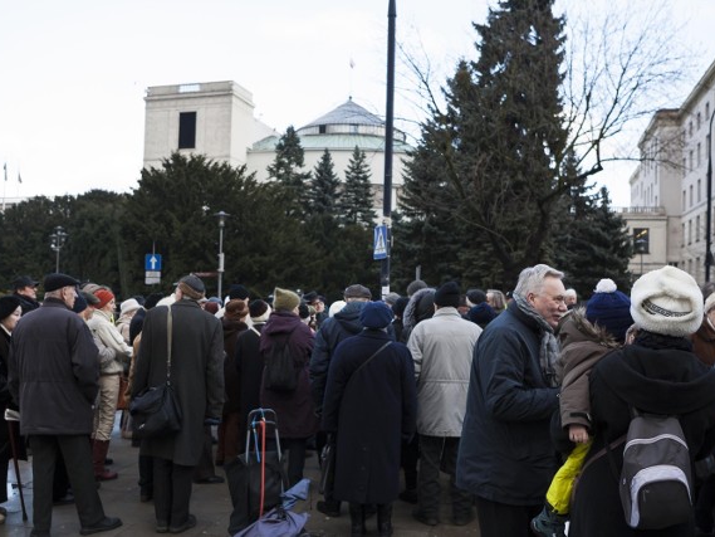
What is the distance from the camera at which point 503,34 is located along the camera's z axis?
1668 cm

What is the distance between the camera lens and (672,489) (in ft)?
8.85

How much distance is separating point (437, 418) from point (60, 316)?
322 centimetres

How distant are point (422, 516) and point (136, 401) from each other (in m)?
2.64

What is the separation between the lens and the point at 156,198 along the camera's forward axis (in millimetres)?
45747

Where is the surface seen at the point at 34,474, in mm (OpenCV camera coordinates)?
(-2487, 1587, 5738)

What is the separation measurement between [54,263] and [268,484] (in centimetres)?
6119

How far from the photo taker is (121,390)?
27.6 feet

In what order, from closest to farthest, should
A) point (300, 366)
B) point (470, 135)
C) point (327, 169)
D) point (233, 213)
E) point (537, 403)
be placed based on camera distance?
point (537, 403), point (300, 366), point (470, 135), point (233, 213), point (327, 169)

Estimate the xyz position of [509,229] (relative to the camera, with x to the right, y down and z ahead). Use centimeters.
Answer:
(486, -125, 2406)

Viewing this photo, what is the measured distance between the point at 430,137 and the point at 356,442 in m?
11.5

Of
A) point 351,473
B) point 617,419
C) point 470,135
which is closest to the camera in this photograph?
point 617,419

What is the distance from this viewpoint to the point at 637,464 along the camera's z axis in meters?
2.75

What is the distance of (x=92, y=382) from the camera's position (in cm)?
578

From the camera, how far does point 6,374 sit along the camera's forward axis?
20.0 feet

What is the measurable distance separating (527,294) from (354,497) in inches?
95.1

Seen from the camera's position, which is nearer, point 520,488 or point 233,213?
point 520,488

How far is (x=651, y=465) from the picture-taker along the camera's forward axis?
2.72 meters

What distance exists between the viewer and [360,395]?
588cm

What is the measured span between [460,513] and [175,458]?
2473mm

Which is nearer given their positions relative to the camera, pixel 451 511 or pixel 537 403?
pixel 537 403

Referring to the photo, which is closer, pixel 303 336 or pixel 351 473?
pixel 351 473

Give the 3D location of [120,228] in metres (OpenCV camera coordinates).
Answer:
(-14.98, -2.54, 47.08)
